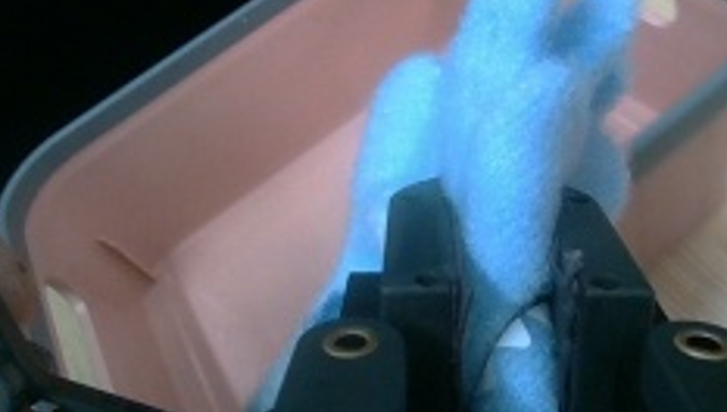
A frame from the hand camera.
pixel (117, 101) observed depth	31.6 cm
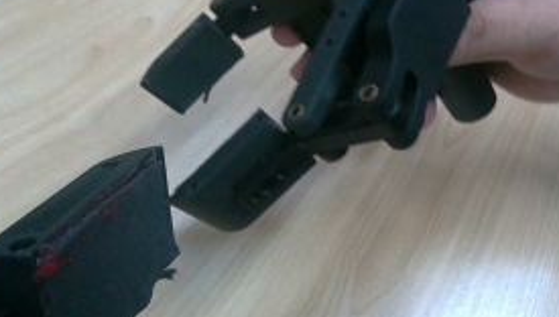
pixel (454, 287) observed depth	21.9 cm
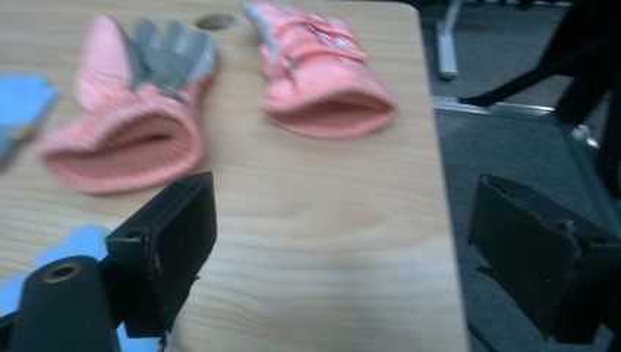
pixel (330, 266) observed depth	18.2 cm
